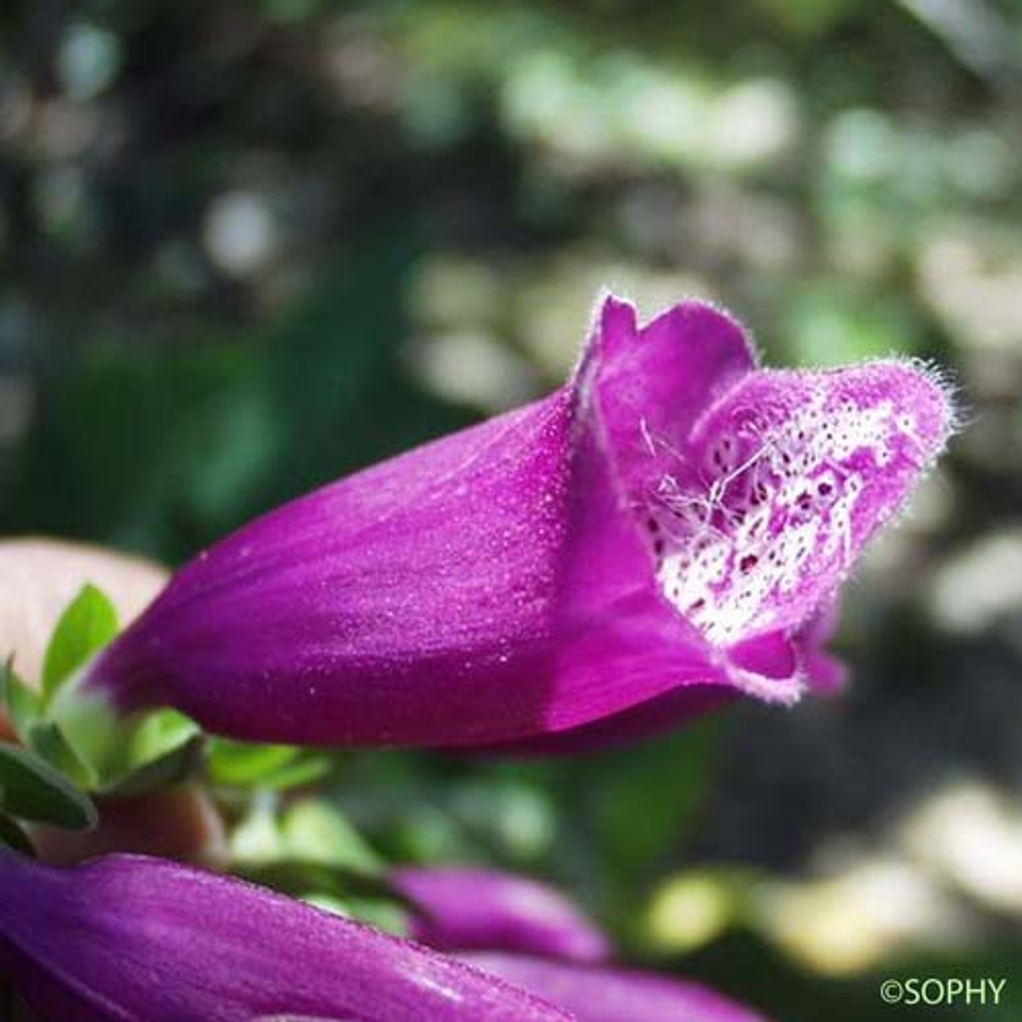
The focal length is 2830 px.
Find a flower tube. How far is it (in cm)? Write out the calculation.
Pixel: (548, 554)
Endpoints: (70, 714), (947, 426)
Size in the image = √((947 − 70)² + (714 − 426)²) = 923 px
Actual size ≈ 4.9 cm
Distance from the camera = focal length × actual size ÷ size in the image = 2830 × 4.9 ÷ 923 = 15.0 cm
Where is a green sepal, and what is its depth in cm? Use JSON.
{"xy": [264, 765], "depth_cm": 16.5}
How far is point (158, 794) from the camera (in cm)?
15.6
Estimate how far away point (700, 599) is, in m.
0.150
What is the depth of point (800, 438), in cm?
15.4
